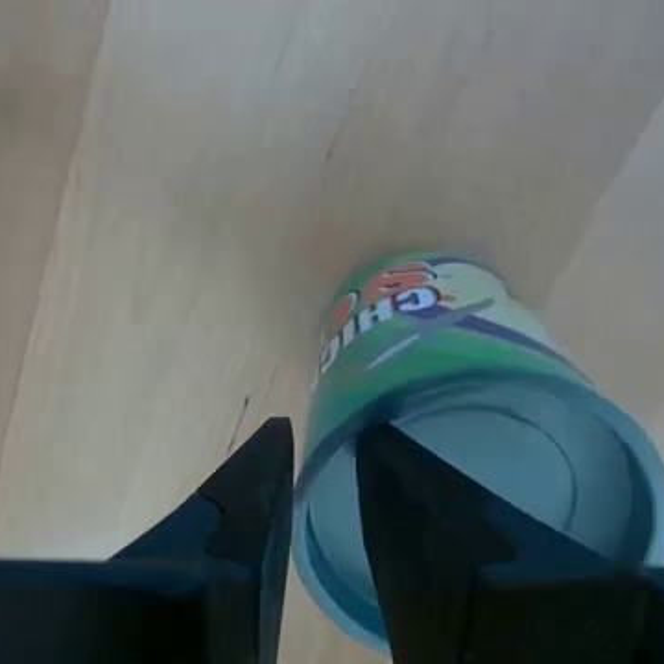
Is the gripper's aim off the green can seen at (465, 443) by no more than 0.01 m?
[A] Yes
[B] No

B

